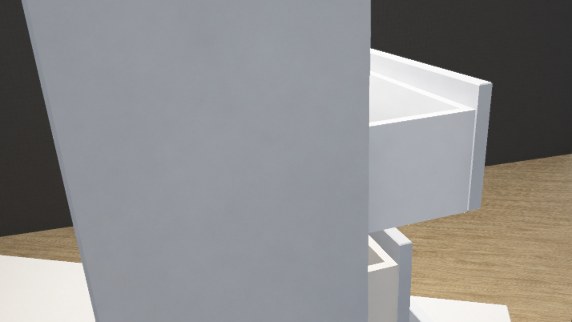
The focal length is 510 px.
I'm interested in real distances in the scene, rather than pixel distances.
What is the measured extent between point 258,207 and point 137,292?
0.100m

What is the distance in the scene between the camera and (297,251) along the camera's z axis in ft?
1.208

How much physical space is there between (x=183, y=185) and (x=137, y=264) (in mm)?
62

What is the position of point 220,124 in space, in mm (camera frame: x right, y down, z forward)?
(-41, -23, 318)

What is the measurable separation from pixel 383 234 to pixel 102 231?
0.799ft

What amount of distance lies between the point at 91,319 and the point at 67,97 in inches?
30.96

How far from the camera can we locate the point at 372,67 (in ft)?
1.832

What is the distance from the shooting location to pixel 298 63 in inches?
12.63

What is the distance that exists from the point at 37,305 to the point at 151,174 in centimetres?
84.7

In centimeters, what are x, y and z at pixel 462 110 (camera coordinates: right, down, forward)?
(14.0, -4.0, 40.3)

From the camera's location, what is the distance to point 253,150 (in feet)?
1.085

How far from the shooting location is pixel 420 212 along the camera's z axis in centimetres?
42.2

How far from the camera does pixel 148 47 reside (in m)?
0.289

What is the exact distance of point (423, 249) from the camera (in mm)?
2819

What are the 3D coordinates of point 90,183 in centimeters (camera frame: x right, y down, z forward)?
(-11.9, 1.4, 30.4)

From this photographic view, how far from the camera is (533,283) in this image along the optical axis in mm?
2489

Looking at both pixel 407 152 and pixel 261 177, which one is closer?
pixel 261 177

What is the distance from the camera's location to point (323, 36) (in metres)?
0.320

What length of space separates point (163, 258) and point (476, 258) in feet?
8.711
